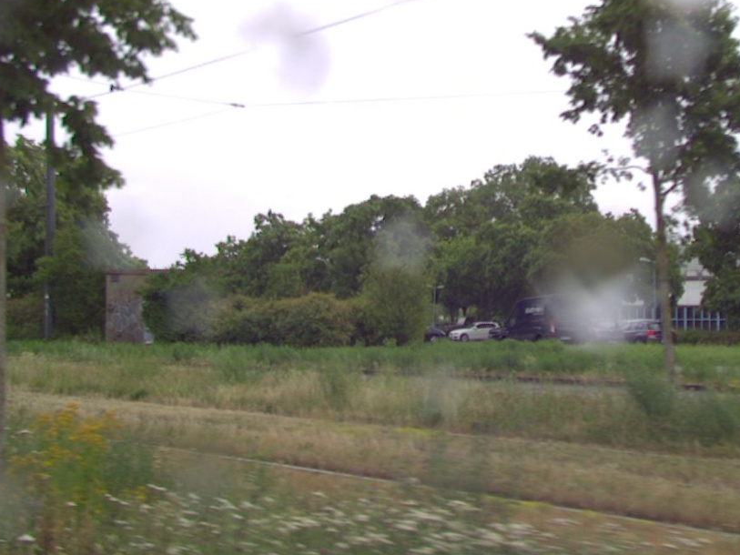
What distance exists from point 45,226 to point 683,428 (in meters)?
42.1

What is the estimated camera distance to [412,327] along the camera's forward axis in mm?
33477

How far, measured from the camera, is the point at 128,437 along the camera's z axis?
38.9 feet

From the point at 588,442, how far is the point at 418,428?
2318 millimetres

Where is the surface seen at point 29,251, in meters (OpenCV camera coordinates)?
(-17.72, -1.27, 49.19)

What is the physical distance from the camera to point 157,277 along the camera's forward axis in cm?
3738

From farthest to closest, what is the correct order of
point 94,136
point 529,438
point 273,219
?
point 273,219, point 529,438, point 94,136

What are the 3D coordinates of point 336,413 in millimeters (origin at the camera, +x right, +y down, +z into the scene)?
(-489, 2039, 14049)

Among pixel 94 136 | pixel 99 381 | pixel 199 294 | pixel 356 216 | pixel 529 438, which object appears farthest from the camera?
pixel 356 216

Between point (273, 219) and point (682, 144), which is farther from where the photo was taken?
point (273, 219)

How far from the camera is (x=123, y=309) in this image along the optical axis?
134ft

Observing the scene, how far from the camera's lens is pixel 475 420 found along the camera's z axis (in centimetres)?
1225

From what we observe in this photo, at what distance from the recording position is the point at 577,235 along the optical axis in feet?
188

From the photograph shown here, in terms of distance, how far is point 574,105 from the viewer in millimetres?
12517

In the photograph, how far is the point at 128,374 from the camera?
62.1 feet

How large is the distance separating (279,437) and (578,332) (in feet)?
93.6

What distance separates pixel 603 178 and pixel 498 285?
63.5m

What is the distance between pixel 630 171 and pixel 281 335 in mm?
21953

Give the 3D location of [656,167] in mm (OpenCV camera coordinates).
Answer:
(4020, -1494, 12466)

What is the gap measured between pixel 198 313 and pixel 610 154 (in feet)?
85.2

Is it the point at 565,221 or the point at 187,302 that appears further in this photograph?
the point at 565,221

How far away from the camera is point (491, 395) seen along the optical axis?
13.9m

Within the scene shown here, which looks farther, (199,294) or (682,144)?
(199,294)
